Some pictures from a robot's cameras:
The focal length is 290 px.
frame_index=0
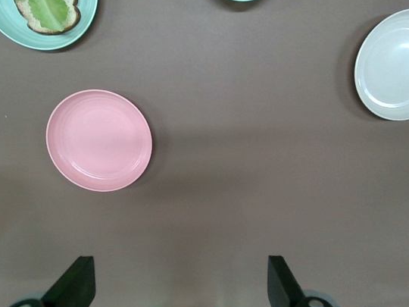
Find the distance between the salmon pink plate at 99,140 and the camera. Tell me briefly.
I'd say 569 mm.
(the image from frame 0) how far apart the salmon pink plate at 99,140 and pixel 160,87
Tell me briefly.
I get 159 mm.
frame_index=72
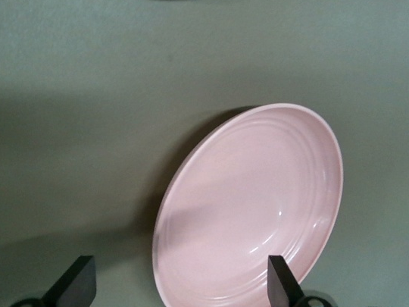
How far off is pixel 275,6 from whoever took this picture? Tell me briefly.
The depth is 222 mm.
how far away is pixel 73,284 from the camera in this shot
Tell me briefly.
Looks like 125 mm.
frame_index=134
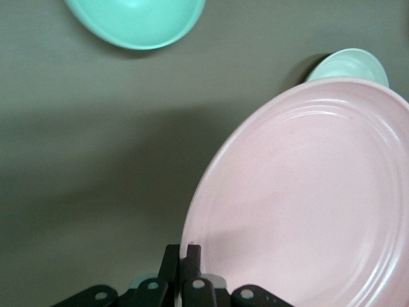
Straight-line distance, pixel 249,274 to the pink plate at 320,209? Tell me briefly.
About 65 mm.
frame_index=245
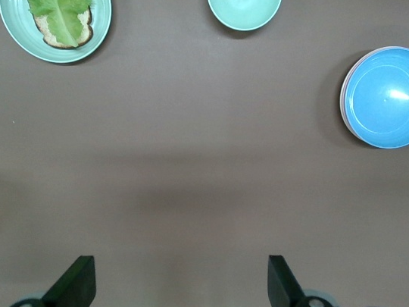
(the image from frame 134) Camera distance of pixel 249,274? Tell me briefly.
It's roughly 187 mm from the lens.
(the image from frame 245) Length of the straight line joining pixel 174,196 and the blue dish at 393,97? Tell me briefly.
They're about 505 mm apart.
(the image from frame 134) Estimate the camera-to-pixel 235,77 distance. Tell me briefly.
It's 392 mm away.
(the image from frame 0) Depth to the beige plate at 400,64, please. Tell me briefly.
Depth: 548 mm.
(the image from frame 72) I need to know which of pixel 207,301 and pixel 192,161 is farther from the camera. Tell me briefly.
pixel 207,301
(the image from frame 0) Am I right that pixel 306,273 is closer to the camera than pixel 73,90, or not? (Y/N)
N
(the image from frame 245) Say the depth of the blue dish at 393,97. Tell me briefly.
I'd say 612 mm.
